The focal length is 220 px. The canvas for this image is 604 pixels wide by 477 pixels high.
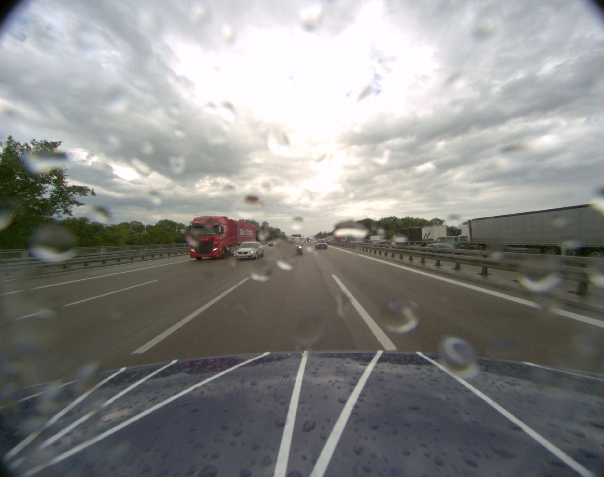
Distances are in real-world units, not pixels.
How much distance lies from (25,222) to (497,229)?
153 ft

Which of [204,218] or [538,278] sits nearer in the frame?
[538,278]

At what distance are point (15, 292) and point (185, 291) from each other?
681cm

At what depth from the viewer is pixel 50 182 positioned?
2330 cm

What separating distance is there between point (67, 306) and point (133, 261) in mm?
15246

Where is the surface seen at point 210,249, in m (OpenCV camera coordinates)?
(-7.63, 0.90, 18.42)

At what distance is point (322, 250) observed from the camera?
30407mm

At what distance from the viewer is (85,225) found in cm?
4383

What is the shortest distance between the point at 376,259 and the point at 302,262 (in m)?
5.44

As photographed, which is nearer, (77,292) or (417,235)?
(77,292)

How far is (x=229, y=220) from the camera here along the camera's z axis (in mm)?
23315

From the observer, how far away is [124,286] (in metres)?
8.90

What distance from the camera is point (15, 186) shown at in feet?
63.0

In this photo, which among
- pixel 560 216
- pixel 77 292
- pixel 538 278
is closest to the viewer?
pixel 538 278

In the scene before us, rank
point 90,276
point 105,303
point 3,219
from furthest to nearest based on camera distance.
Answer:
point 3,219 → point 90,276 → point 105,303

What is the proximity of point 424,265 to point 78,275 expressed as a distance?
19.2 metres

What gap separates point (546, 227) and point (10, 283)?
33880mm

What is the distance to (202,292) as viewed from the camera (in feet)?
23.7

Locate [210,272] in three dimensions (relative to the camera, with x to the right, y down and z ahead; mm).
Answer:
(-5018, 1832, 12013)

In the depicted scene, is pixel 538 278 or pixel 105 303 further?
pixel 105 303

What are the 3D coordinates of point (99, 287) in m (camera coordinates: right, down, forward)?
(-8.08, 1.94, 8.86)

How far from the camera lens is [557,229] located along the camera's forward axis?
1628cm

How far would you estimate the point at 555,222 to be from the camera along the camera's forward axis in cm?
1654
